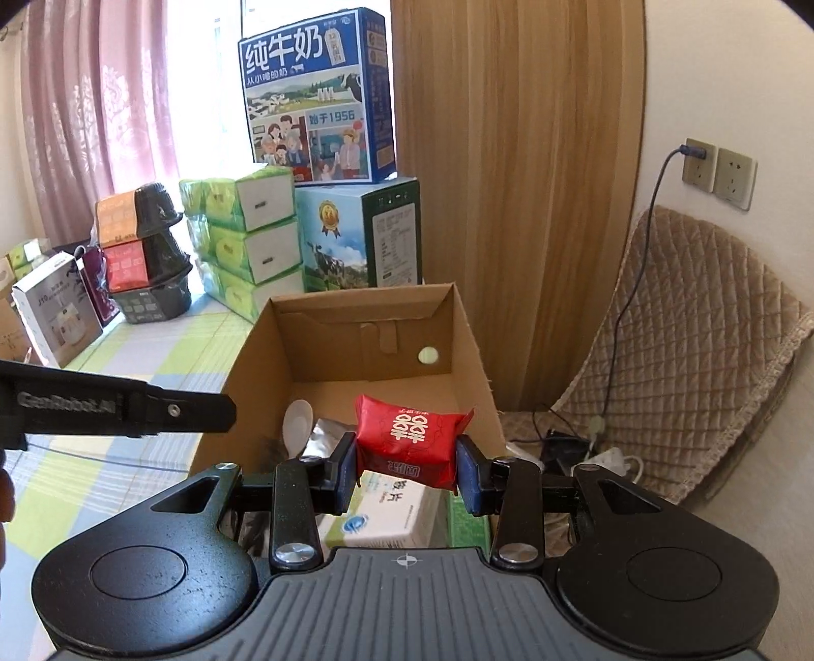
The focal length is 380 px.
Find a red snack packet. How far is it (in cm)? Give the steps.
Location: (400, 441)
Opposite edges: (405, 477), (414, 409)
Size in the image = √((414 − 405)² + (477 − 409)²) = 69 px
Actual size ≈ 2.5 cm
Depth = focal length × actual size / size in the image = 380 × 2.5 / 69 = 13.8 cm
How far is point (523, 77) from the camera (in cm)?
51.5
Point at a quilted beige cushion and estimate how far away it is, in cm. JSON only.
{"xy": [710, 331], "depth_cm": 43.1}
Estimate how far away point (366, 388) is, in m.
0.47
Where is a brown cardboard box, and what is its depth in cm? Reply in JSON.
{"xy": [329, 347], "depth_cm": 44.7}
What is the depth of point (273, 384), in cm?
40.6
